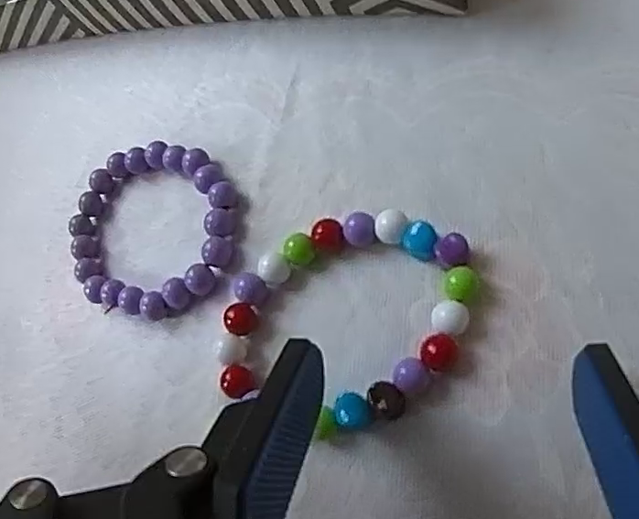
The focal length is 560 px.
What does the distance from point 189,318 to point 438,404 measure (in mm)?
79

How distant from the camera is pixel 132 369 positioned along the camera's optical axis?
0.564ft

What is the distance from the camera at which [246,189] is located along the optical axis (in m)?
0.177

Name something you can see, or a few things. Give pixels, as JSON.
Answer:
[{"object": "purple bracelet", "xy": [153, 230]}]

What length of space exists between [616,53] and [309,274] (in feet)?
0.384

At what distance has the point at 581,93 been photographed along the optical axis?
0.149 metres

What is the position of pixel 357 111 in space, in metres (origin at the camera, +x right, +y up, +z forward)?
(0.011, 0.047, 0.173)

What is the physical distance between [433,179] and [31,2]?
0.659 feet

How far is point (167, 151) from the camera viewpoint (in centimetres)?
18.4

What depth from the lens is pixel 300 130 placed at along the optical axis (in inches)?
6.99

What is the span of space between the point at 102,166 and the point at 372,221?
116 mm

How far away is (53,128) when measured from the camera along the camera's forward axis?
0.227m

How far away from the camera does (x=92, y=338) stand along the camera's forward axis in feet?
0.595

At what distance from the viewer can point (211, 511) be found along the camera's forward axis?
0.258 ft

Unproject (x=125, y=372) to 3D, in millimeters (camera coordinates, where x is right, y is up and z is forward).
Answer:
(-64, -37, 173)

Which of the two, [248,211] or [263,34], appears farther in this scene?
[263,34]

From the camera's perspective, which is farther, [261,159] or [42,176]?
[42,176]

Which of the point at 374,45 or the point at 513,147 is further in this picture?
the point at 374,45
